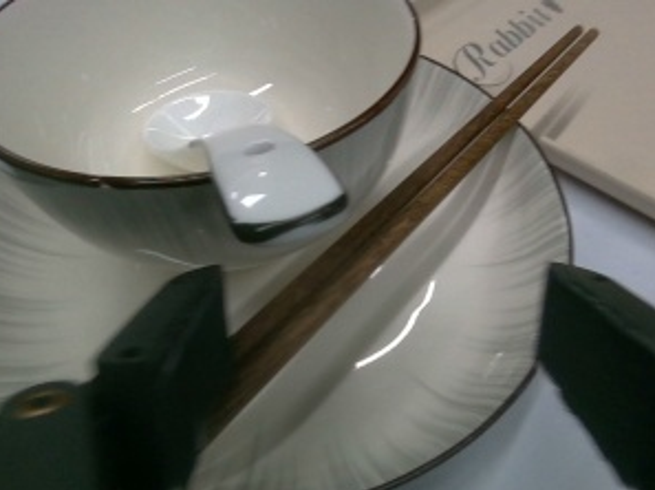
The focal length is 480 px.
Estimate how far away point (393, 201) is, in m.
0.140
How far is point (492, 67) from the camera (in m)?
0.237
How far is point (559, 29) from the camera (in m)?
0.258
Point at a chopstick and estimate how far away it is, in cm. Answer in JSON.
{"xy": [281, 327], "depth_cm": 11.5}
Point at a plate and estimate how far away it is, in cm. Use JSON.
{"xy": [411, 371], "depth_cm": 14.2}
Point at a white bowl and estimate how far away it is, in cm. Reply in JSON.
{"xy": [76, 65], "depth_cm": 14.6}
